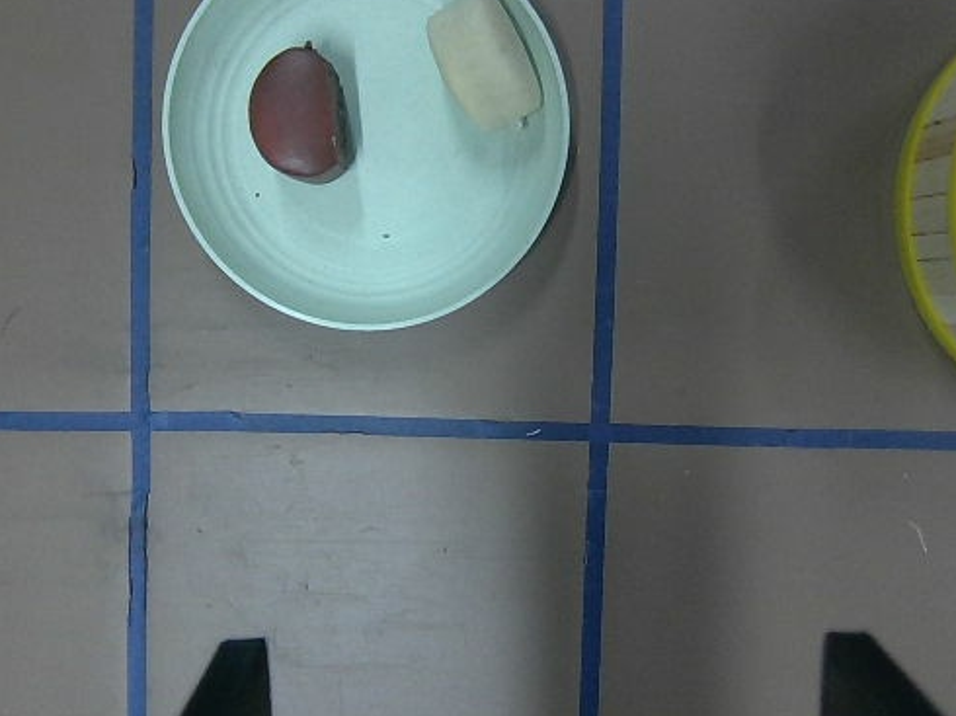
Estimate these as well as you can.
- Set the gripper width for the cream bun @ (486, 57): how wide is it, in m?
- 0.042 m.
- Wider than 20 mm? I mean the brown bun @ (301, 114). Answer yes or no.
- Yes.
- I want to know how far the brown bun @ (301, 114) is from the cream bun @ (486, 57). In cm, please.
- 9.1 cm.
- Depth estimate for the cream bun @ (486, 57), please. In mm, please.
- 426 mm.
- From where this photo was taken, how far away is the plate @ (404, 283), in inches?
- 18.4 in.
